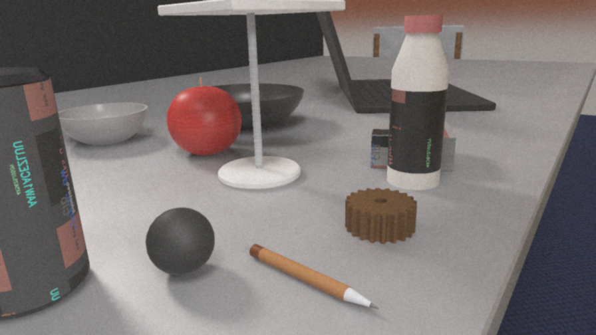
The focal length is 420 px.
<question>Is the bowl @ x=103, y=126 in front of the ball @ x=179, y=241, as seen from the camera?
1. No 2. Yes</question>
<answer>1</answer>
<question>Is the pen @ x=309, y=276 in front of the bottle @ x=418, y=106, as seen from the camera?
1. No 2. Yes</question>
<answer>2</answer>
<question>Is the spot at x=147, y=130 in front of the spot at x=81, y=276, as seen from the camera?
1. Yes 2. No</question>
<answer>2</answer>
